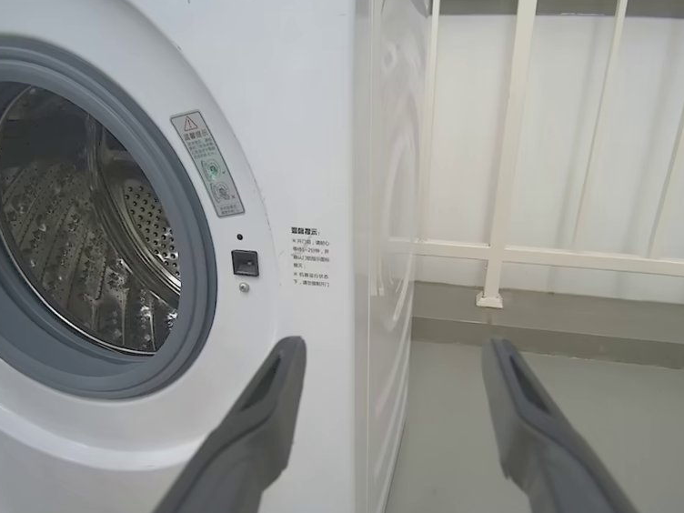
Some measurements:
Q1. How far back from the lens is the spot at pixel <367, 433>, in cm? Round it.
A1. Approx. 43 centimeters.

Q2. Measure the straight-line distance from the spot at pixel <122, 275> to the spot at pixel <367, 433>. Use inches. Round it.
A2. Approx. 21 inches.

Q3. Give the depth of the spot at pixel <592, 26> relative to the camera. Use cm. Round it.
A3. Approx. 107 centimeters.

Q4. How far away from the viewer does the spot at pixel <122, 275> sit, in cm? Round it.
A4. Approx. 76 centimeters.

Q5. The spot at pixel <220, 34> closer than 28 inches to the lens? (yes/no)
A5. Yes.

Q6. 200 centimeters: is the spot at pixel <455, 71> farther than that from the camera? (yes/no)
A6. No.

